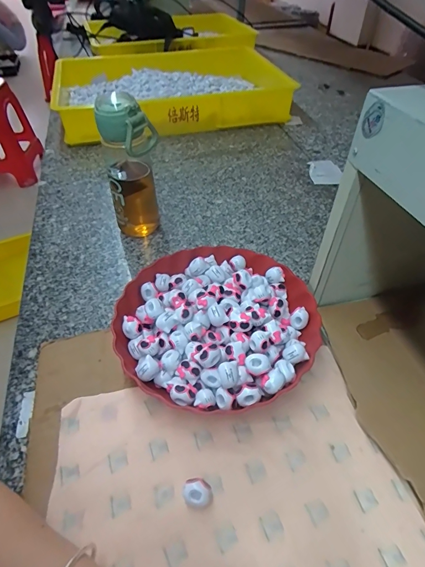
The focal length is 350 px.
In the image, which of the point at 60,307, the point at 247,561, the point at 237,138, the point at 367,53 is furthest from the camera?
the point at 367,53

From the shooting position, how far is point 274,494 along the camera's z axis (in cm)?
33.0

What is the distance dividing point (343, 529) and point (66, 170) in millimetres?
765

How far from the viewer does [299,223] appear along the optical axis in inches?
24.75

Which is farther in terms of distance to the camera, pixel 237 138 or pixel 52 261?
pixel 237 138

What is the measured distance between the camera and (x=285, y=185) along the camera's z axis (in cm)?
71.2

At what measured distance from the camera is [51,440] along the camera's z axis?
14.43 inches

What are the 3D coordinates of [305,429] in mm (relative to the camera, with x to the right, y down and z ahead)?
(98, 155, 373)

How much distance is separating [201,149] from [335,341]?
57.6cm

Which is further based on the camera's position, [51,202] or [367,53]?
[367,53]

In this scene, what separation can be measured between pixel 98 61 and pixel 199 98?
43.5cm

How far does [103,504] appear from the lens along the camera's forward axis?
325mm

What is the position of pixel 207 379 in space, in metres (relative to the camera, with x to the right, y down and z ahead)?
(-0.006, 0.101, 0.372)

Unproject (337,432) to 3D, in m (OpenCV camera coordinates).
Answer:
(0.132, 0.157, 0.372)

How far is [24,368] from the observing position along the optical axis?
42.7 cm

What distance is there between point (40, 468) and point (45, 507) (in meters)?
0.039

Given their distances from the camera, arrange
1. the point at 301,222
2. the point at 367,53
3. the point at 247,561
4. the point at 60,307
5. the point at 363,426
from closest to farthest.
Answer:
the point at 247,561 → the point at 363,426 → the point at 60,307 → the point at 301,222 → the point at 367,53

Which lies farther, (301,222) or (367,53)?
(367,53)

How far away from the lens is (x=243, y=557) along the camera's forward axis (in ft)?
0.973

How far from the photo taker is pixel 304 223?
0.629 metres

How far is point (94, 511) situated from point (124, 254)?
1.174ft

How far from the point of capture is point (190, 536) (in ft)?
1.011

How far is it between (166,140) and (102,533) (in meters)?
0.763
